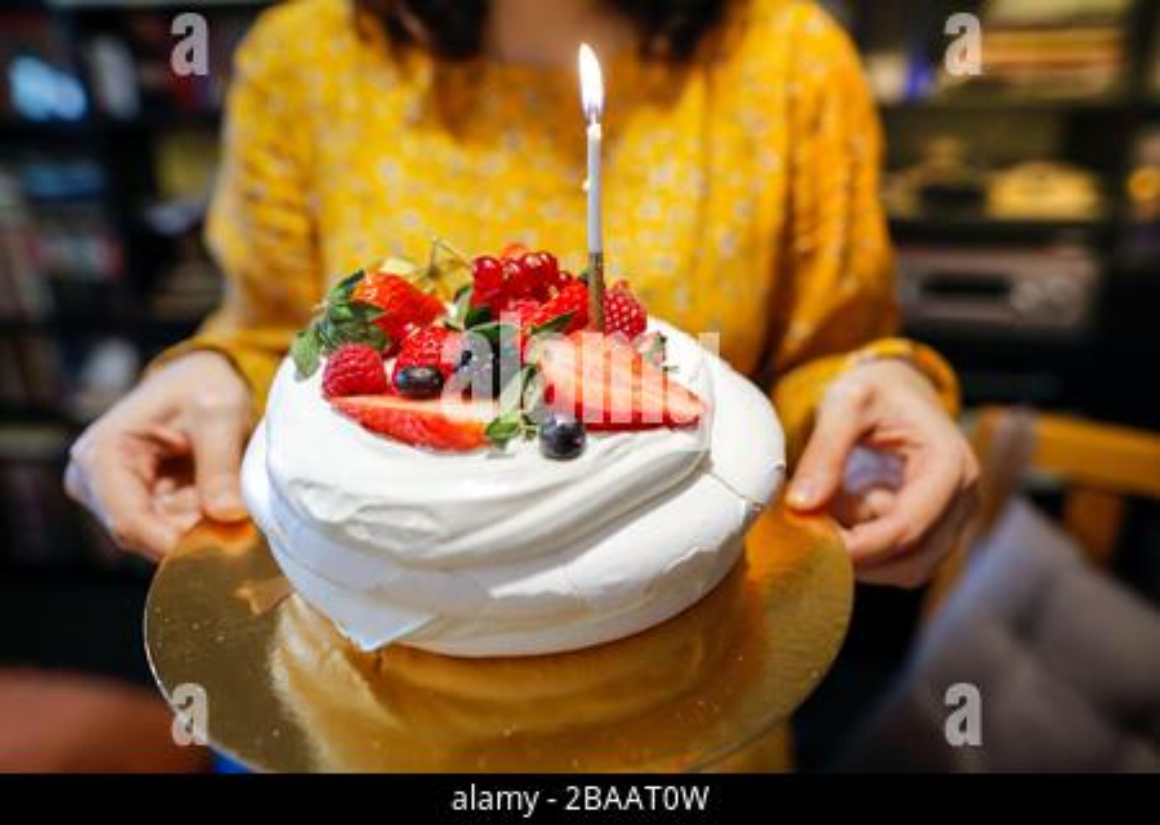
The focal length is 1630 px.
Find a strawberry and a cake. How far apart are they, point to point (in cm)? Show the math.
Strawberry: at (612, 385), depth ≈ 50.5 cm
Cake: at (506, 462), depth ≈ 48.8 cm
Difference across the image ≈ 4.0 cm
Depth difference = 50.5 - 48.8 = 1.7 cm
Distance = sqrt(difference across the image^2 + depth difference^2) = sqrt(4.0^2 + 1.7^2) = 4.3 cm
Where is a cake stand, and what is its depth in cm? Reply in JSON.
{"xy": [501, 699], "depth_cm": 49.4}
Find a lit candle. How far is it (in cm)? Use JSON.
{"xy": [594, 181], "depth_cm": 49.2}
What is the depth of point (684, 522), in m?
0.501
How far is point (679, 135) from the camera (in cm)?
71.8
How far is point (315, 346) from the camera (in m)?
0.541
